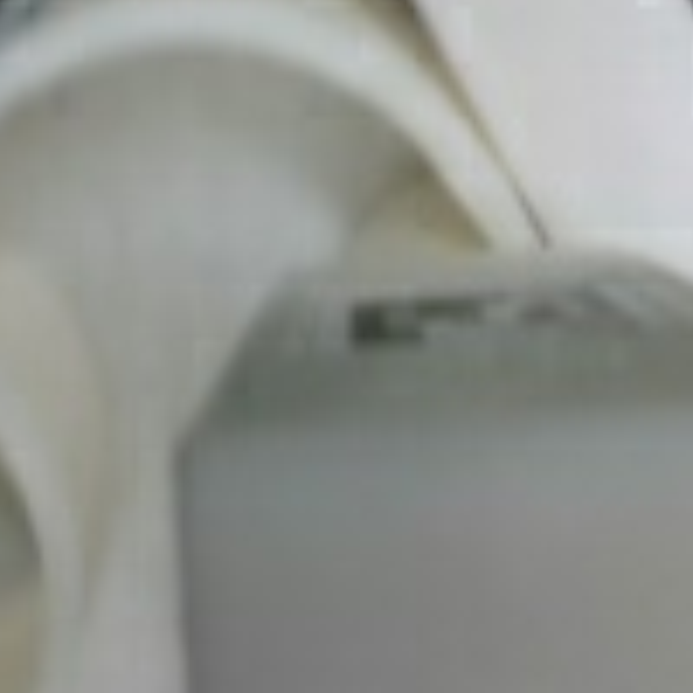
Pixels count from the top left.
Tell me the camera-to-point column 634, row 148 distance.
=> 114 mm.
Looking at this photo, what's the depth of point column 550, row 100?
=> 112 mm.
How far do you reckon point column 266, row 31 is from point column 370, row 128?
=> 19 mm.
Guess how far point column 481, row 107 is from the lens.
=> 112 mm.
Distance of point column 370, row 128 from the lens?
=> 130 mm.
